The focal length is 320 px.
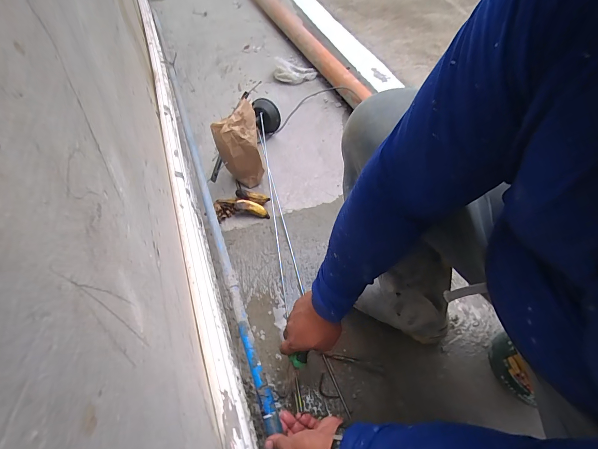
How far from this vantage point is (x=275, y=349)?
703mm

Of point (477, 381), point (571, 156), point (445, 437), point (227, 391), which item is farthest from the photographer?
point (477, 381)

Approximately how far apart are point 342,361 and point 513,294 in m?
0.441

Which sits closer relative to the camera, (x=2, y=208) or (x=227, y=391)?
(x=2, y=208)

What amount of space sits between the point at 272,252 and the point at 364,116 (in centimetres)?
46.7

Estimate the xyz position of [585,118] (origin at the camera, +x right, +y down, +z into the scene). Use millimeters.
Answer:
(153, -56, 169)

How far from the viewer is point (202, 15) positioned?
1534 mm

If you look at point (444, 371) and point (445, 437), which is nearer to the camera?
point (445, 437)

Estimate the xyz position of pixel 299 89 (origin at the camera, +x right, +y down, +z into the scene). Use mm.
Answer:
(3, -558, 1306)

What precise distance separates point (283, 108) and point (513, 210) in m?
1.090

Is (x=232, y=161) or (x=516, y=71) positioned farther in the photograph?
(x=232, y=161)

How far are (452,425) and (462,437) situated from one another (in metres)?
0.031

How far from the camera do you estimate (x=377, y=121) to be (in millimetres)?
458

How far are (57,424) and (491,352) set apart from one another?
32.20 inches

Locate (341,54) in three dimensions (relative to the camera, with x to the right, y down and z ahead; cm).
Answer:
(19.8, -79.7, 148.5)

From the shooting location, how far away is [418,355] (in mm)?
701

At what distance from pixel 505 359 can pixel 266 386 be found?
1.599ft

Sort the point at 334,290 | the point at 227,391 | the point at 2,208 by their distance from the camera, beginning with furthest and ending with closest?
the point at 334,290 → the point at 227,391 → the point at 2,208

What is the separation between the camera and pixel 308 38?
152.3cm

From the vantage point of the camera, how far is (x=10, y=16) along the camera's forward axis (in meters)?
0.125

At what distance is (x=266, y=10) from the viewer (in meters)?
1.623

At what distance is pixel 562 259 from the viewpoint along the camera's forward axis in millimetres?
216

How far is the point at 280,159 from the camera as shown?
1.070 metres
